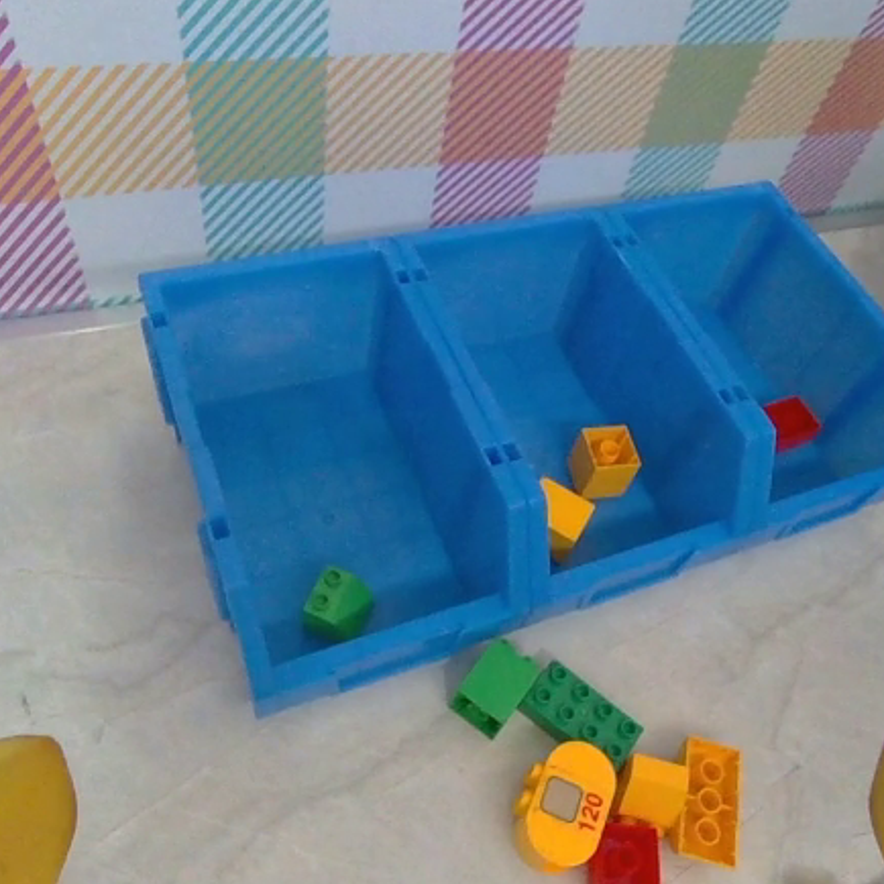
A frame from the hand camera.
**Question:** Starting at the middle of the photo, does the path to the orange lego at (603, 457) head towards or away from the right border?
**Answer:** towards

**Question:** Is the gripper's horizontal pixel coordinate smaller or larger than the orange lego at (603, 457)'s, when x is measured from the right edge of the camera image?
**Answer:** larger

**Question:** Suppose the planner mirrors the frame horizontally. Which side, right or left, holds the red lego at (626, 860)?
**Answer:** left

